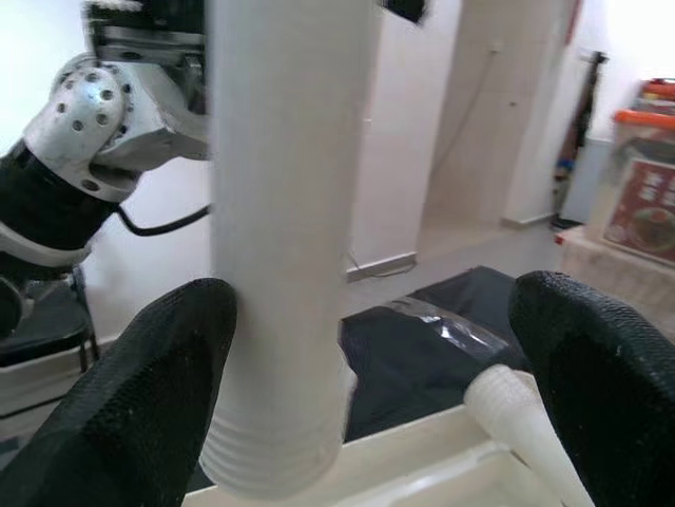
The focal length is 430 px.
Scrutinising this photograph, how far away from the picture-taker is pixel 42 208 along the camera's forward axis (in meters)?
0.227

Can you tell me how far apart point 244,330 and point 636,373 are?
7.5cm

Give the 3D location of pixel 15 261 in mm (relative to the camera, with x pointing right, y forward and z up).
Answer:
(-180, 237, -7)

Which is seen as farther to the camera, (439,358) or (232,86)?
(439,358)

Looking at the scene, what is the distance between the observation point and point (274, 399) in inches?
4.10

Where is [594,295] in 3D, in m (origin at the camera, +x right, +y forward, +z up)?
(0.047, 0.078, -0.008)

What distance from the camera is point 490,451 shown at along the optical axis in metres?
0.307

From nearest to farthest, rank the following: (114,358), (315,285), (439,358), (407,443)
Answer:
1. (114,358)
2. (315,285)
3. (407,443)
4. (439,358)

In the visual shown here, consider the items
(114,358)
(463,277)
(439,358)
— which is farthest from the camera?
(463,277)

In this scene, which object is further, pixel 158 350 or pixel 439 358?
pixel 439 358

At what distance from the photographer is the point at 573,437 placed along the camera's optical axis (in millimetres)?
76

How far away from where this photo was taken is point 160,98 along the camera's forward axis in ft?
0.643

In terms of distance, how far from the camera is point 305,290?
3.88 inches

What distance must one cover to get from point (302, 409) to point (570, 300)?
0.067 meters

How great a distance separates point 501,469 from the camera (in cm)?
30.3

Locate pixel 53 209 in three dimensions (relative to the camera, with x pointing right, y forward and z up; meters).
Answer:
(-0.153, 0.229, 0.021)

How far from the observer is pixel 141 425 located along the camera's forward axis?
2.39 inches

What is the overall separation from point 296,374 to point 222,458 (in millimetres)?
32

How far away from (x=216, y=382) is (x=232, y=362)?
1.8 cm

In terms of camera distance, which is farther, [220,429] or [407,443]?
[407,443]

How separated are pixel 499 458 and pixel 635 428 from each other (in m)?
0.283

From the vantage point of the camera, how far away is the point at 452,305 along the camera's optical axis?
65.3cm
